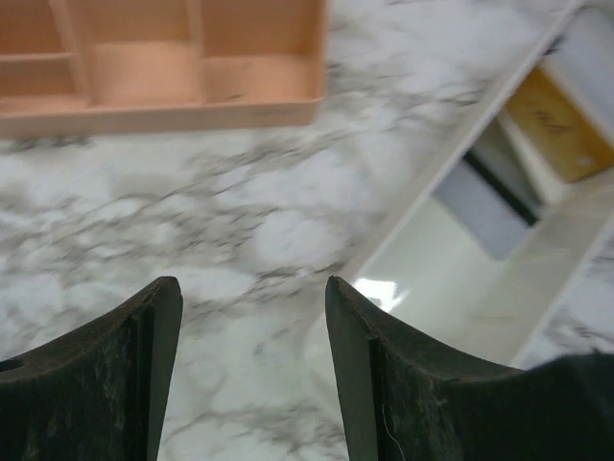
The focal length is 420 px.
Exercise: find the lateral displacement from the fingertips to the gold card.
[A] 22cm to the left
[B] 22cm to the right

B

